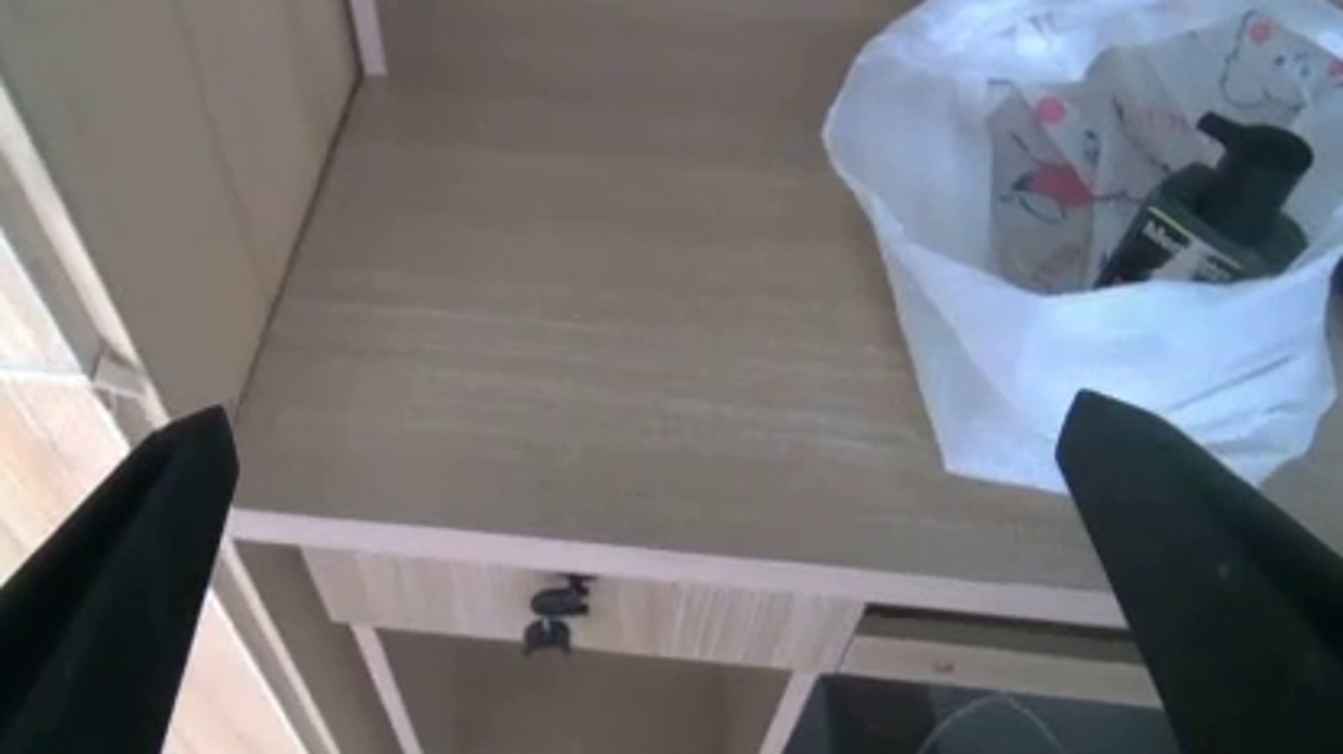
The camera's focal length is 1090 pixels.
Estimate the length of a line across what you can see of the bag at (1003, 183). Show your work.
Actual size ≈ 23.9 cm
Edge pixels: (826, 124), (1329, 293)
Size in the image = √((1329 - 826)² + (293 - 124)²) = 531 px
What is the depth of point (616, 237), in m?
0.587
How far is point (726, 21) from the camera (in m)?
0.699
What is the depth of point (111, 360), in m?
0.405
